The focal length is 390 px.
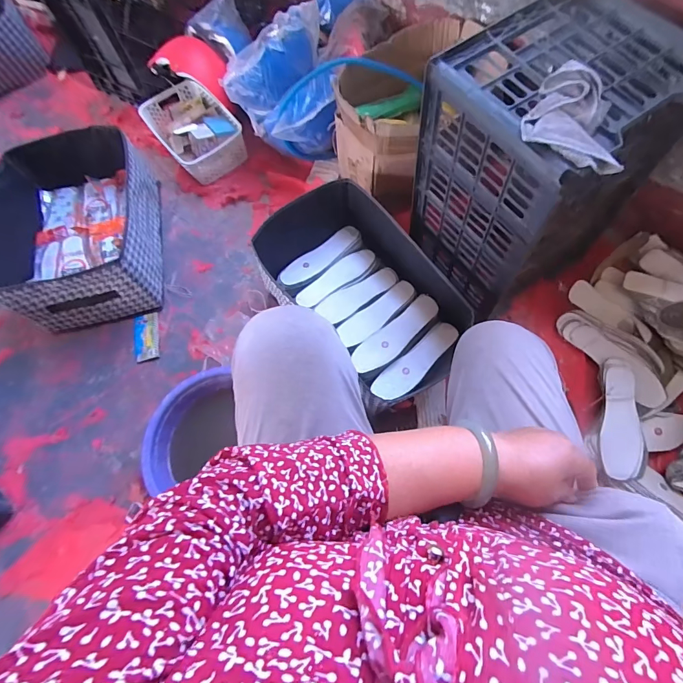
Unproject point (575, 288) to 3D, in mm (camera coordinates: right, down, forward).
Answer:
(523, -117, 836)

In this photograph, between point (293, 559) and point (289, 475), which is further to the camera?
point (289, 475)

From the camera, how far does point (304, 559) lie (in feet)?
0.728

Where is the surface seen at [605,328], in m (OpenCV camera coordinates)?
(0.586, -0.027, 0.825)

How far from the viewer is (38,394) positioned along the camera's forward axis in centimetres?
101.5

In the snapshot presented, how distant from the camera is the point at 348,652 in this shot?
173 millimetres

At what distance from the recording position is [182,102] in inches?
47.57

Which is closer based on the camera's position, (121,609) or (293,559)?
(121,609)

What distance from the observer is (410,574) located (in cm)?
20.3

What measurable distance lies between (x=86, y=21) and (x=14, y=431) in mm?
1037

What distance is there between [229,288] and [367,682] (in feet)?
3.125

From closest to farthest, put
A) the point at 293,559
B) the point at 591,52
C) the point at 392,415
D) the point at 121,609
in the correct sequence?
the point at 121,609 → the point at 293,559 → the point at 591,52 → the point at 392,415

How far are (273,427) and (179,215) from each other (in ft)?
2.945

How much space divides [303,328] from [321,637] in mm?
286

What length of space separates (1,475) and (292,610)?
3.379ft

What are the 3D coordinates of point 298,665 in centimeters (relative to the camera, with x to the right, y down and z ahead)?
(-1.8, 13.8, 16.5)

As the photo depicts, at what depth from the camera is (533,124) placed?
1.596 feet

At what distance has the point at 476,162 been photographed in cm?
60.0

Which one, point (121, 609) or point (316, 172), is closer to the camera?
point (121, 609)

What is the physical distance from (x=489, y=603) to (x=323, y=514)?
133 mm

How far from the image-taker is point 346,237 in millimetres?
975

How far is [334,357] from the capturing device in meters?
0.439

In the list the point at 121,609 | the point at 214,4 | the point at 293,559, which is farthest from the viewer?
the point at 214,4
